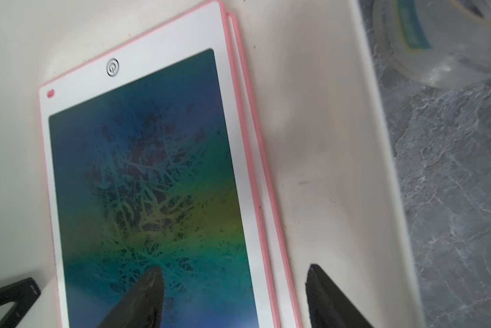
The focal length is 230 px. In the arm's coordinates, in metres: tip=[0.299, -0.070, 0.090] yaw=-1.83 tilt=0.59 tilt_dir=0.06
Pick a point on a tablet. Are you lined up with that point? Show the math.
Tablet: at (153, 190)
Where the gripper would land: (257, 239)
Offset right in the image: about -0.076 m
Offset up in the image: about 0.033 m
Image right, in the arm's axes = (cos(yaw), sin(yaw)) = (cos(-1.83), sin(-1.83)) = (-0.256, -0.967)
Image up, in the arm's axes = (-sin(yaw), cos(yaw)) = (0.967, -0.256)
Move = offset right * image right + offset up * image up = -0.076 * (-0.256, -0.967) + 0.033 * (0.967, -0.256) = (0.051, 0.065) m
New position = tip + move = (0.299, -0.070) + (0.051, 0.065) = (0.350, -0.005) m
Distance to move = sqrt(0.051^2 + 0.065^2) = 0.083 m
Lined up (within 0.02 m)? 0.083 >= 0.02, so no
